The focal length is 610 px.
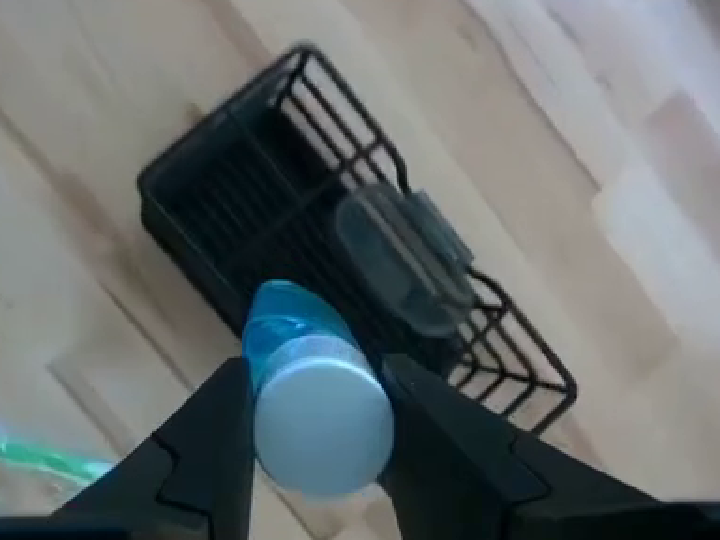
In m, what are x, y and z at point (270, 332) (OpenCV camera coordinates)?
(-0.019, 0.013, 0.124)

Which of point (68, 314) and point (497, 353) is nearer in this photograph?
point (68, 314)

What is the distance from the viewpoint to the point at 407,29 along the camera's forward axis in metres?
0.327

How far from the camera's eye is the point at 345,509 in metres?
0.332

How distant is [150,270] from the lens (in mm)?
285

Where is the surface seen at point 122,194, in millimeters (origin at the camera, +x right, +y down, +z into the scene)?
(-113, -36, 279)

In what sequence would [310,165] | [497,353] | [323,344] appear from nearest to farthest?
[323,344] < [310,165] < [497,353]

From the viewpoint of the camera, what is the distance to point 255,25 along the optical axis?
0.982 feet

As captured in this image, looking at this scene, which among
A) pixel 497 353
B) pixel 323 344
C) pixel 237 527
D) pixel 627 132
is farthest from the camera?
pixel 627 132

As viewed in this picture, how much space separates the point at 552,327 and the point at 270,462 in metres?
0.293

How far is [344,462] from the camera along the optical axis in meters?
0.096

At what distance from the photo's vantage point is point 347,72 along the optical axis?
31.7cm

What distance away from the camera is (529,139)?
35.6 centimetres

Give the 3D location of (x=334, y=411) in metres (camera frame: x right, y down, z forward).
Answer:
(-0.004, 0.022, 0.095)

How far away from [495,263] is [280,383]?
27.0 cm

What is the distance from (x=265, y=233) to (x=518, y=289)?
0.148 meters

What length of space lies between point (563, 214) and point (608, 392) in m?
0.106

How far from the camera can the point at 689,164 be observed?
0.396 metres

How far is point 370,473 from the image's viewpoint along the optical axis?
96 mm

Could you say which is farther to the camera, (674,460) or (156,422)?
(674,460)

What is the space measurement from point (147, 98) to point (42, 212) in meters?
0.073

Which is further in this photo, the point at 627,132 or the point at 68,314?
the point at 627,132

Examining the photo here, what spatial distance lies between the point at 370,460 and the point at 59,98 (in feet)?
0.812
